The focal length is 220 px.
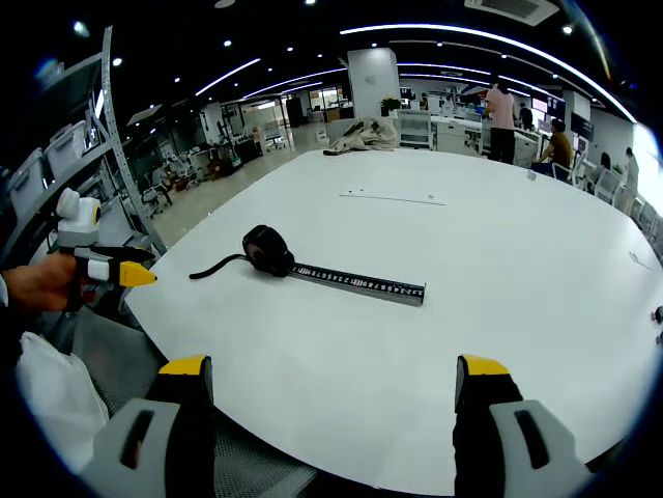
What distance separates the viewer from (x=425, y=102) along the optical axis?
4061 millimetres

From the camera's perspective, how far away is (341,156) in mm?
975

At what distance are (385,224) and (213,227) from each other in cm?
50.3

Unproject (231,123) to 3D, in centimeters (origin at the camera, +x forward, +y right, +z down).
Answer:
(447.9, -269.4, -342.7)

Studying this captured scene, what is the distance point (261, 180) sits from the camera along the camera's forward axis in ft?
2.87

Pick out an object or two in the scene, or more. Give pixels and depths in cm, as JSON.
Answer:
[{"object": "tape measure", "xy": [269, 251], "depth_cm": 35.5}]

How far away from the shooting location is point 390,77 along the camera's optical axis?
12.524ft

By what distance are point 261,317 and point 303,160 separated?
900 mm

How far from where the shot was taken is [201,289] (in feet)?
1.29

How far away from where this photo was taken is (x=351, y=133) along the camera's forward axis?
116.9cm

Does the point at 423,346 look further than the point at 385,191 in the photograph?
No

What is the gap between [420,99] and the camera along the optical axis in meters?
4.48

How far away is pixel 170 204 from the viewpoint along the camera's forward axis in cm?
341.2

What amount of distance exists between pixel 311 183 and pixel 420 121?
8.656 feet

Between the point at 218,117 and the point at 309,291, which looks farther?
the point at 218,117

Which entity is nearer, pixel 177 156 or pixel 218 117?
pixel 177 156

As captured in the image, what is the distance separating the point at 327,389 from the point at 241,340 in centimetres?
15.1

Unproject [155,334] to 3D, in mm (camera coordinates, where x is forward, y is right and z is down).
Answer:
(308, -358, 156)
